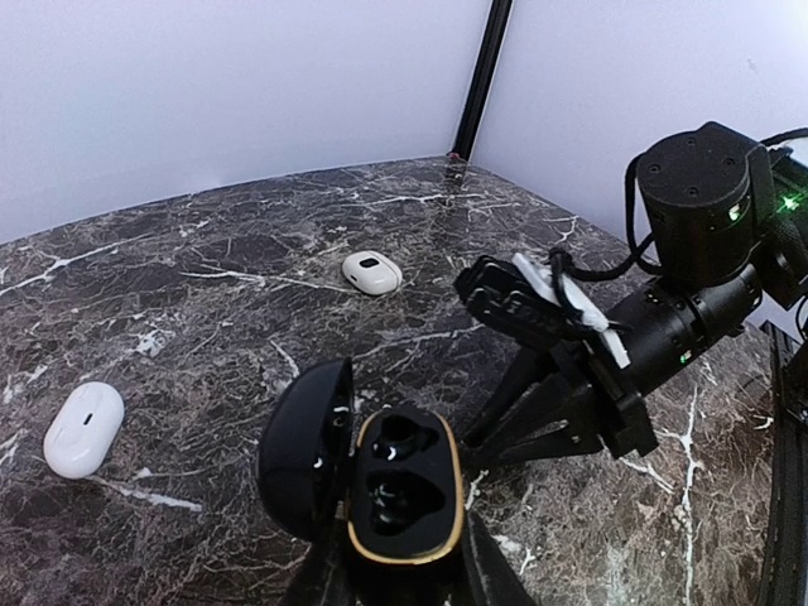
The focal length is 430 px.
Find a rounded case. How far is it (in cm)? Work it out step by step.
Location: (371, 274)
Edges: (354, 254), (392, 292)
Apparent size = √((392 - 354)² + (292 - 254)²) = 54 px
Actual size ≈ 5.1 cm
Depth = focal length × actual size / apparent size = 430 × 5.1 / 54 = 40.6 cm
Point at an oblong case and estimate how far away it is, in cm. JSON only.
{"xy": [85, 431], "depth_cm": 19.3}
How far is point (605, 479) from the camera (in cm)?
26.8
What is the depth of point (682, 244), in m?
0.17
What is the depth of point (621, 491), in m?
0.26
